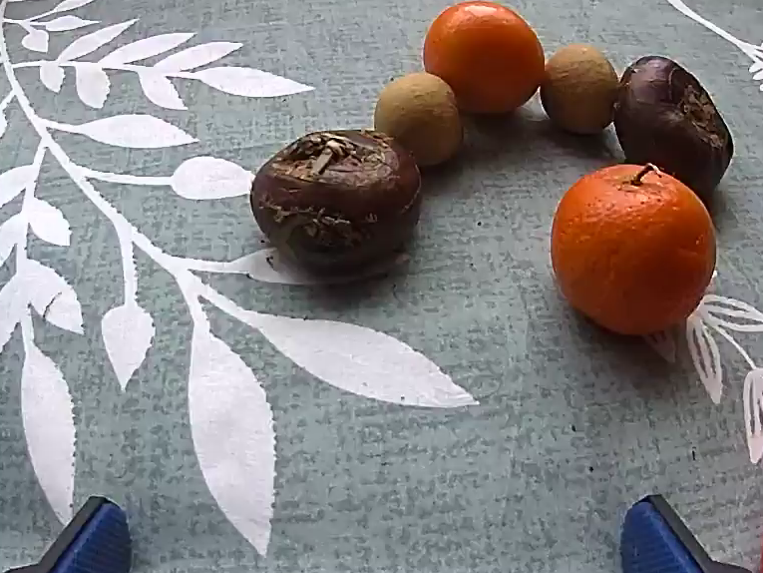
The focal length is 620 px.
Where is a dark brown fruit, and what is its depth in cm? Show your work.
Pixel: (335, 200)
Edge pixels: (250, 201), (420, 201)
Apparent span = 420 − 250 = 170 px
Physical span ≈ 4.0 cm
Distance = focal length × physical span ÷ apparent span = 620 × 4.0 ÷ 170 = 14.6 cm
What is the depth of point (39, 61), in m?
0.215
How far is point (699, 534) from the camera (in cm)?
10.8
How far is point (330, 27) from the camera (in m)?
0.215
